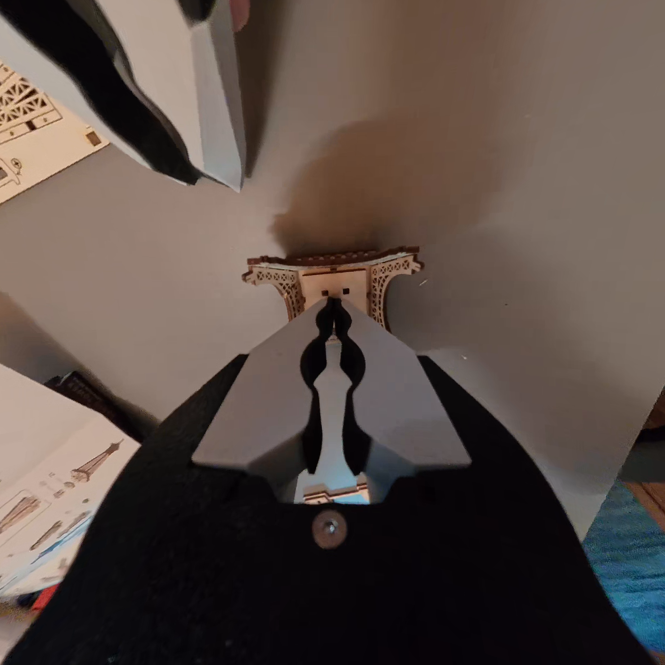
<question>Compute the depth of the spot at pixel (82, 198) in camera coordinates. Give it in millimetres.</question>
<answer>about 134mm</answer>
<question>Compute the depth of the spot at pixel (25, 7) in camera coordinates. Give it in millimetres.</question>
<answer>about 67mm</answer>
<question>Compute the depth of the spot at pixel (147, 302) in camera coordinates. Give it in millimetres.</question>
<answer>about 167mm</answer>
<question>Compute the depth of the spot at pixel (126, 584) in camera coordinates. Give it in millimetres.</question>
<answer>about 44mm</answer>
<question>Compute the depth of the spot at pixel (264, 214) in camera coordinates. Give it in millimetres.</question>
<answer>about 139mm</answer>
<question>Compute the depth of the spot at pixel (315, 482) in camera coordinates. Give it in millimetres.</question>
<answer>about 288mm</answer>
